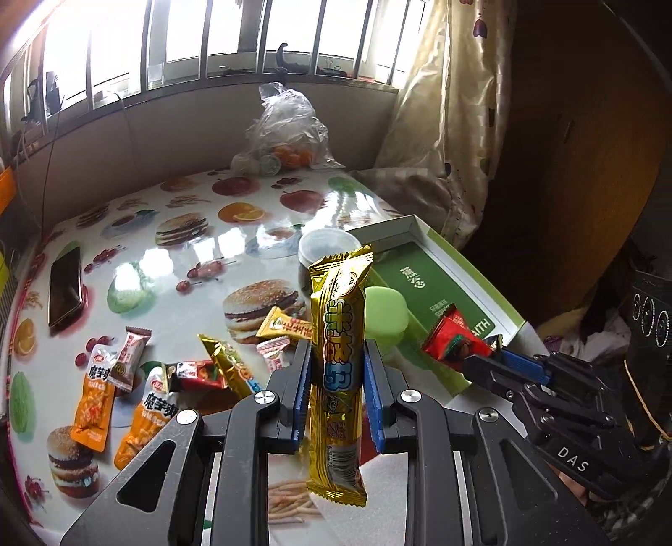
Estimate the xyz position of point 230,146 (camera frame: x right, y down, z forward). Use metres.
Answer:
(-0.251, -0.329, 0.531)

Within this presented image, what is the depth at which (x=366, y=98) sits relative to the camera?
2.054 ft

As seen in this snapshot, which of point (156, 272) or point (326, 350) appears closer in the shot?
point (326, 350)

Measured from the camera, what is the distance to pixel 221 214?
396 mm

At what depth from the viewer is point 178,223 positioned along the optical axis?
0.37m

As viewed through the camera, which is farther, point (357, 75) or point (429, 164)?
point (429, 164)

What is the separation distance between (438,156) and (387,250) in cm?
49.7

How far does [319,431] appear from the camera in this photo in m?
0.10

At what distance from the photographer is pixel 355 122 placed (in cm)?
66.5

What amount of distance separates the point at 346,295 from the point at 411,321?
17.3 cm

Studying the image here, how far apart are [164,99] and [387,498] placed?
0.74m

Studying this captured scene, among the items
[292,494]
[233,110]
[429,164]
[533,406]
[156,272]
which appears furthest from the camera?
[429,164]

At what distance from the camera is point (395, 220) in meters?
0.38

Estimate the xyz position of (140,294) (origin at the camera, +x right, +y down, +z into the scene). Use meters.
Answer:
(-0.247, 0.015, 0.264)

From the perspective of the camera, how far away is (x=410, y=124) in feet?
2.21

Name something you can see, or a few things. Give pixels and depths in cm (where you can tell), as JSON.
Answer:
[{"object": "phone", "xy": [65, 286]}, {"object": "long gold snack bar", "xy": [340, 336], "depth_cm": 10.8}, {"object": "packet", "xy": [454, 338], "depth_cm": 15.0}, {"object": "plastic bag", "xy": [286, 135], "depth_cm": 45.5}, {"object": "fruit-print table", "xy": [126, 235], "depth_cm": 33.1}]

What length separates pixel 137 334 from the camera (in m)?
0.22

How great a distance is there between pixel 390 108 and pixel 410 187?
0.955 feet
